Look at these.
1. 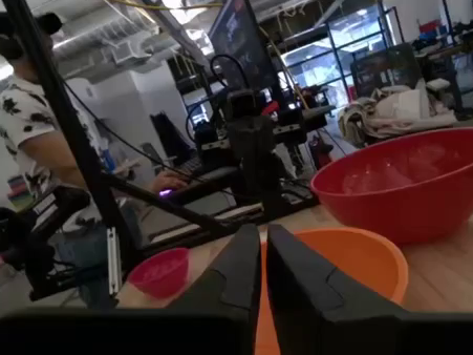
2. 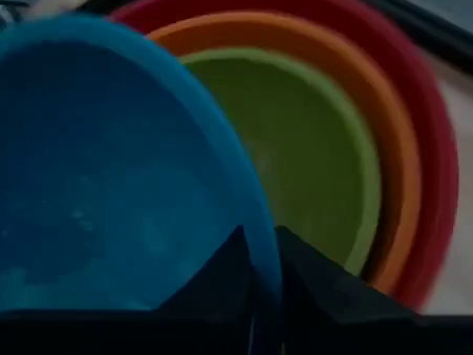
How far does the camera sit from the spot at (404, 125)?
16.1 cm
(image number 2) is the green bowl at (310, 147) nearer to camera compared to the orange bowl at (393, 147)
nope
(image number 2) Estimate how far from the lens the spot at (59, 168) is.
14.6 cm
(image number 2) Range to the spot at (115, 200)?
14.2 cm
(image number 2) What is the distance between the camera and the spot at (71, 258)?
15.0 cm
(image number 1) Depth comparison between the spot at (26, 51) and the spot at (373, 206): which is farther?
the spot at (26, 51)
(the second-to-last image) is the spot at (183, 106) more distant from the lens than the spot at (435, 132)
yep
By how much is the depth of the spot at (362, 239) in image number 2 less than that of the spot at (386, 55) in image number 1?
243.6 cm
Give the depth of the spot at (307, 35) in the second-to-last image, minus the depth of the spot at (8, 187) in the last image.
469.1 cm
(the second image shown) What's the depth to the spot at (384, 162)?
16.6 cm
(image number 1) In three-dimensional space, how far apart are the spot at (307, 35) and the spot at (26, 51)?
473.7 cm
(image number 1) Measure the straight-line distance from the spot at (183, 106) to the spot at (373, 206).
470.8 cm
